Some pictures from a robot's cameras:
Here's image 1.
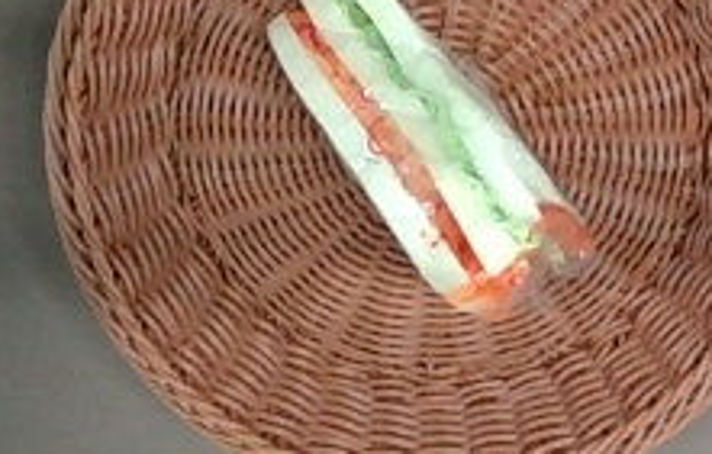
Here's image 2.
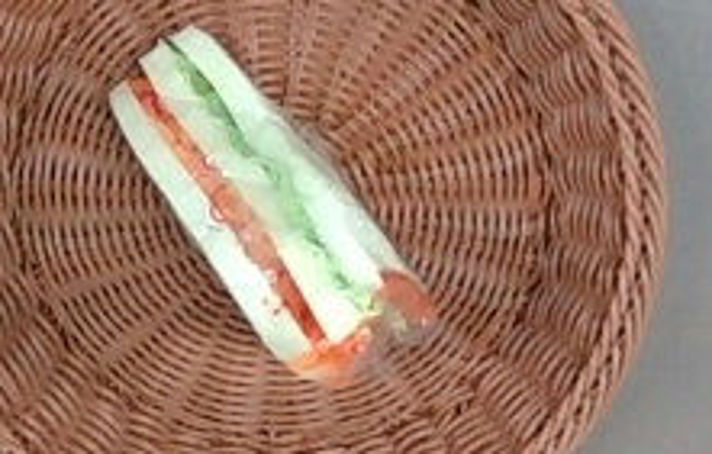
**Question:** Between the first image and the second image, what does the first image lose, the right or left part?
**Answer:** right

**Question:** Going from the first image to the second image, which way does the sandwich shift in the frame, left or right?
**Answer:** left

